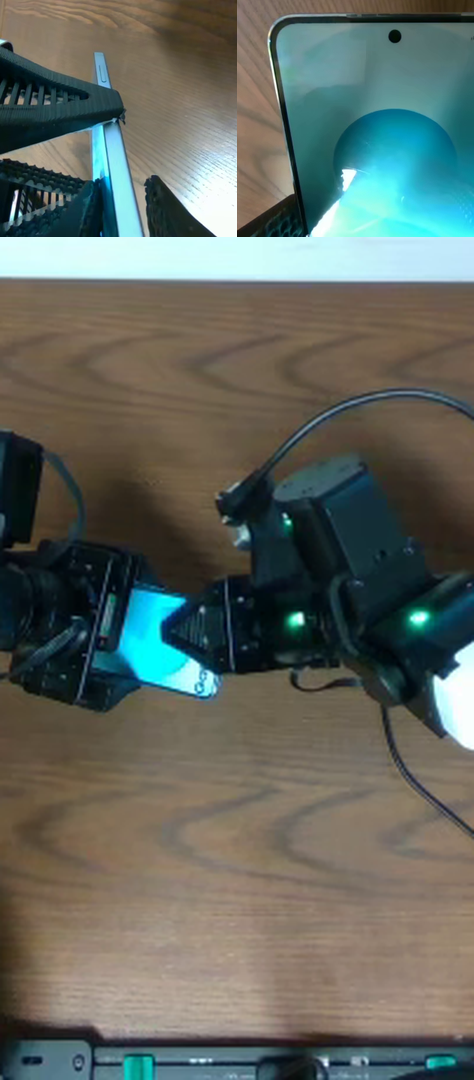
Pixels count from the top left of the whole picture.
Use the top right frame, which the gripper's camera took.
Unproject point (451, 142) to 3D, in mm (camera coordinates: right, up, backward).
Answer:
(30, -7, -73)

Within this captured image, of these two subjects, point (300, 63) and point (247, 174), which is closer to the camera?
point (300, 63)

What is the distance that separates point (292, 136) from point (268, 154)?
8.72 inches

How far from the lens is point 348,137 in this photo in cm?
7.7

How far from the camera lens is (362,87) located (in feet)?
0.23

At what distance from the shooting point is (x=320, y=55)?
0.07 metres

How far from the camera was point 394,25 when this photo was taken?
0.06 meters

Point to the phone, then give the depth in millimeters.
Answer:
(397, 139), 75 millimeters

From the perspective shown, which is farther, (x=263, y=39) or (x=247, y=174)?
(x=247, y=174)

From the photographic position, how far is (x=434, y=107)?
70 mm

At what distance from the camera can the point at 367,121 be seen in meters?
0.07

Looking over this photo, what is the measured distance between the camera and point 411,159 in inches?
3.02

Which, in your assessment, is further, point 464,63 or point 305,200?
point 305,200

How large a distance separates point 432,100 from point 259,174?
28.7cm

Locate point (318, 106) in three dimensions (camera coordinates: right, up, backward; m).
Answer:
(-0.011, 0.004, -0.075)

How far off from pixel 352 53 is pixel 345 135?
0.082ft

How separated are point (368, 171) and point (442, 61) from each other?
0.04 metres

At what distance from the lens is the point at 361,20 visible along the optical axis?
65 millimetres
